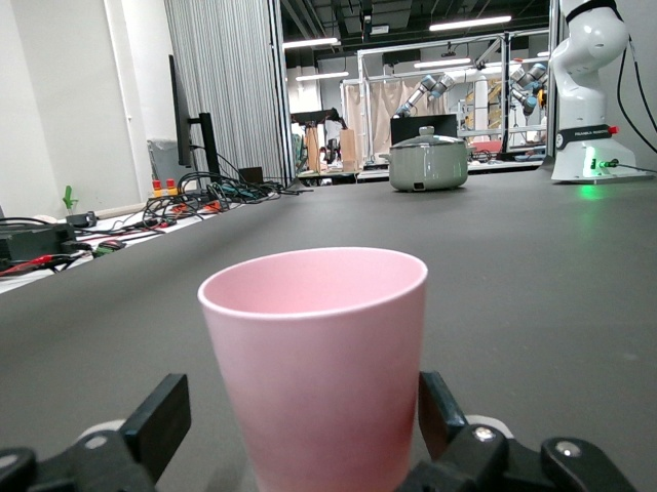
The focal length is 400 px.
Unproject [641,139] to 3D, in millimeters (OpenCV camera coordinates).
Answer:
(810, -289, 1032)

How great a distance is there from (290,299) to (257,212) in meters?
0.920

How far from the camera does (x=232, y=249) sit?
59.9 centimetres

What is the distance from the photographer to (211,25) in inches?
112.94

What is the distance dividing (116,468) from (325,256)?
0.101 m

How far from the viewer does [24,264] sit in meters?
0.560

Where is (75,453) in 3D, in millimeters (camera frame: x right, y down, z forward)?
(-67, 53, 103)

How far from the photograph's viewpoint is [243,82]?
2.934 m

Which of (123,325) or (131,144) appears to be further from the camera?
(131,144)

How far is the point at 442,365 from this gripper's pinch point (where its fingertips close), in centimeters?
9.5

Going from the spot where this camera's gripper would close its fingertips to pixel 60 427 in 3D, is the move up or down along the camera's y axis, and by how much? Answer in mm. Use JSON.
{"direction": "down", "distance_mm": 26}

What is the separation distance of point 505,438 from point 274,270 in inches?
3.88

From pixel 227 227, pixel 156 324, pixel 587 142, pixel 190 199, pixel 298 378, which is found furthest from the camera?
pixel 190 199

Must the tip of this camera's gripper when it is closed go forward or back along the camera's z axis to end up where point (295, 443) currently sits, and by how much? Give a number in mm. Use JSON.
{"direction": "back", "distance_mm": 52}

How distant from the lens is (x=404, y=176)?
1.224 m

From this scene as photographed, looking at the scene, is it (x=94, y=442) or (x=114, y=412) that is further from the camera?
(x=114, y=412)

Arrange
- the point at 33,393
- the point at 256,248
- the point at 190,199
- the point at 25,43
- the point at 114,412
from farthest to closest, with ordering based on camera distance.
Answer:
the point at 25,43 → the point at 190,199 → the point at 256,248 → the point at 33,393 → the point at 114,412

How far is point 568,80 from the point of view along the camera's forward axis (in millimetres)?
1071

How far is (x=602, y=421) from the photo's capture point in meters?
0.168

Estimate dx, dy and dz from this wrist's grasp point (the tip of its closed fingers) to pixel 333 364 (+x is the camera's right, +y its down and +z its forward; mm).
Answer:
(11, -33, -62)

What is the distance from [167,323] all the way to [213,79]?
305.0cm

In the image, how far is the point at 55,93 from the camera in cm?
257.6

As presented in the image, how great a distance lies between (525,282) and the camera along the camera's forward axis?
34.6cm

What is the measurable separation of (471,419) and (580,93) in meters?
1.173

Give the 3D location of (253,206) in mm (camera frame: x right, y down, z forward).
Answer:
(-241, -134, 1221)

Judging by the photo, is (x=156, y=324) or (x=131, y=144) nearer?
(x=156, y=324)

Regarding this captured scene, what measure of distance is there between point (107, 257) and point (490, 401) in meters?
0.611
